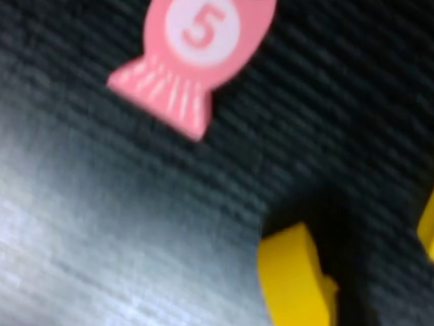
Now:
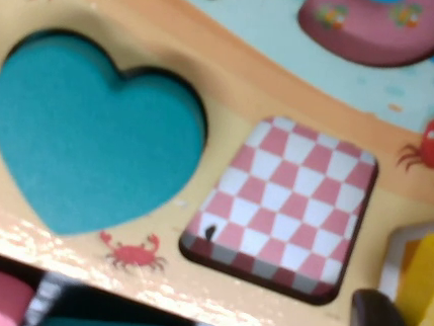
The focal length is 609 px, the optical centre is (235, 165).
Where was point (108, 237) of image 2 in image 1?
out of view
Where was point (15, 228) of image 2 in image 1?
out of view
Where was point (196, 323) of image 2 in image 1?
out of view
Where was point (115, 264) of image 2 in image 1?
out of view
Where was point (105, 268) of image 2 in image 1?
out of view
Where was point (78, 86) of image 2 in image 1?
out of view
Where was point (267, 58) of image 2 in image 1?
out of view
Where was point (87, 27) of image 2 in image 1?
out of view
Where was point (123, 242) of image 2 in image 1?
out of view
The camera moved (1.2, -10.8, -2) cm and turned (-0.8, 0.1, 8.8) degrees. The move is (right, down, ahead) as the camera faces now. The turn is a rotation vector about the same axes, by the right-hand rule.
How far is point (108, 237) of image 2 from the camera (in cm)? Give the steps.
In image 1: out of view, so can't triangulate
Depth ≈ 12.3 cm
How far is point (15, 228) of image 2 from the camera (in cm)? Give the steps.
In image 1: out of view, so can't triangulate
Depth ≈ 12.2 cm
